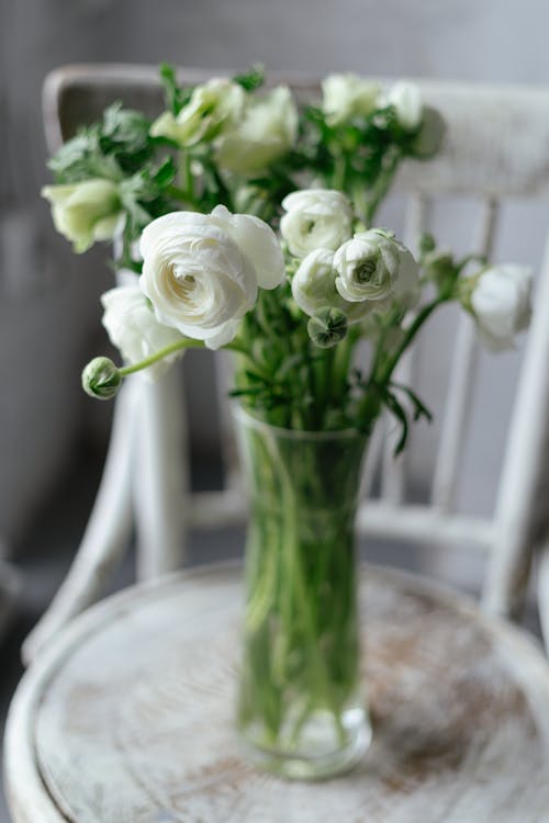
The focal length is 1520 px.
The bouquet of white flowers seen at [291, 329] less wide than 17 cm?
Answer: No.
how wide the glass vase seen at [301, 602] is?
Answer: That'd be about 6.8 cm.
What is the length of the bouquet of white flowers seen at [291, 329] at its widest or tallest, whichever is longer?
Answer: around 40.0 cm
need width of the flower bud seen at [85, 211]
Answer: 4.6 cm
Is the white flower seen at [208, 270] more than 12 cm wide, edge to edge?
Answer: No.
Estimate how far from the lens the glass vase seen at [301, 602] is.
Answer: Estimated at 93.5 cm.
